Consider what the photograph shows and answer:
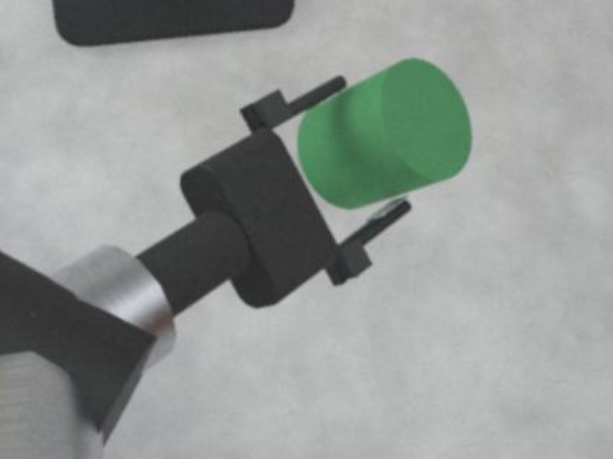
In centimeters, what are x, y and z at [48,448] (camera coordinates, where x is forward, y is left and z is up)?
(31.8, 10.3, -8.7)

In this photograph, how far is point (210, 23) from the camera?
2.404 feet

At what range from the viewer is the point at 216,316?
658 mm

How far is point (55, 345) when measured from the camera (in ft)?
1.196

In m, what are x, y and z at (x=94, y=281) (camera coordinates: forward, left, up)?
(0.405, 0.106, -0.026)

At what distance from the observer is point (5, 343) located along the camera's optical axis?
0.359m

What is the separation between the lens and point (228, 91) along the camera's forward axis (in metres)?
0.725

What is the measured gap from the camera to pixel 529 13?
815 mm

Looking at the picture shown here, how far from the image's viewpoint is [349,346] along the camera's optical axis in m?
0.673

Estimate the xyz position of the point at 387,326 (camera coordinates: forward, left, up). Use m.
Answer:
(0.685, -0.064, -0.079)

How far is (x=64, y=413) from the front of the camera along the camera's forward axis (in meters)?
0.339

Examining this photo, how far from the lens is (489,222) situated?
0.734 metres
